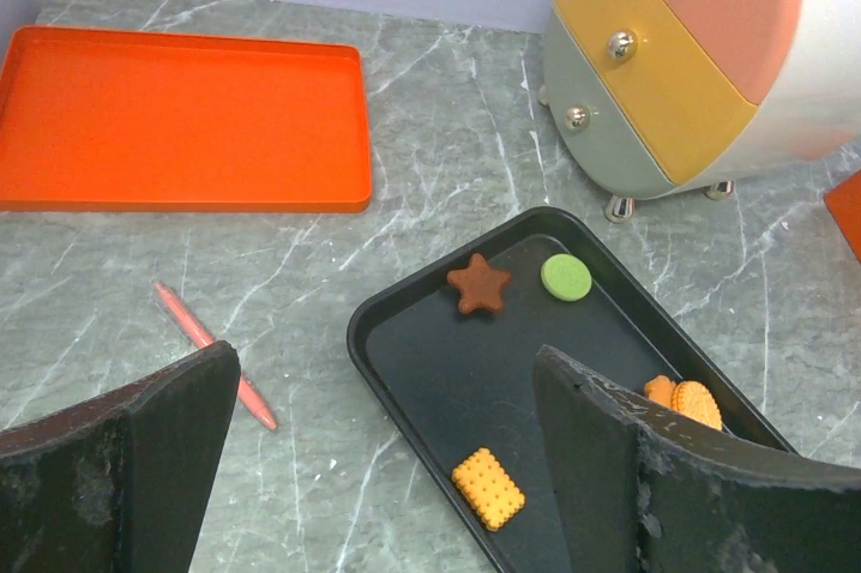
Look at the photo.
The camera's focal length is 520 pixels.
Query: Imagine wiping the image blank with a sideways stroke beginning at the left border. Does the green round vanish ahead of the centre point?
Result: no
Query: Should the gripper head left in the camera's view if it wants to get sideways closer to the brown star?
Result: no
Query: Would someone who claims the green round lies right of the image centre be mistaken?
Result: no
